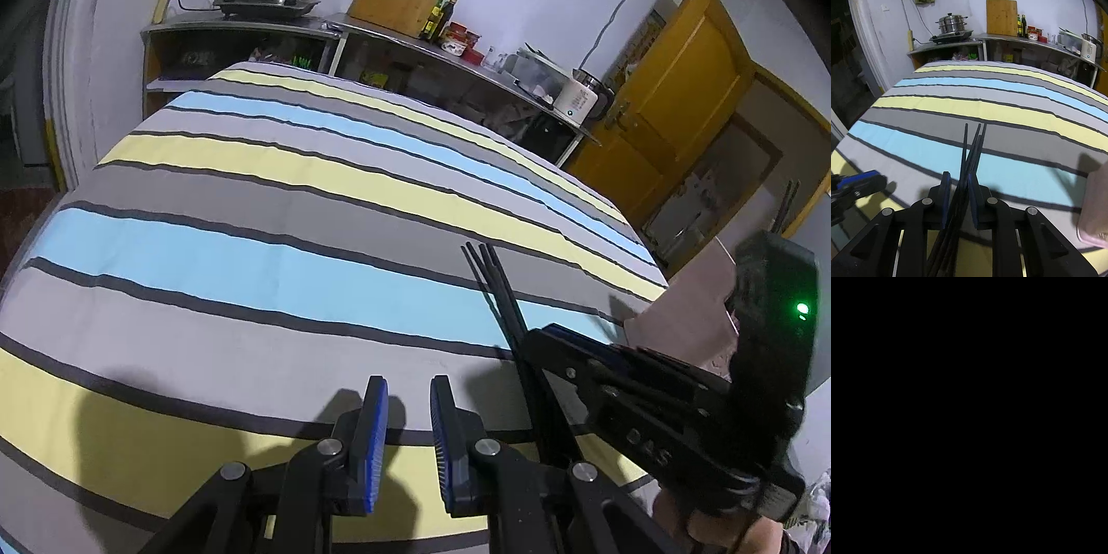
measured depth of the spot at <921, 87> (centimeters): 31
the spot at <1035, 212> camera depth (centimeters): 7
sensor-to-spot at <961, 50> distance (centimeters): 98
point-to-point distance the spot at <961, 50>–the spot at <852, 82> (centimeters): 284
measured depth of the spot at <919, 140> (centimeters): 19
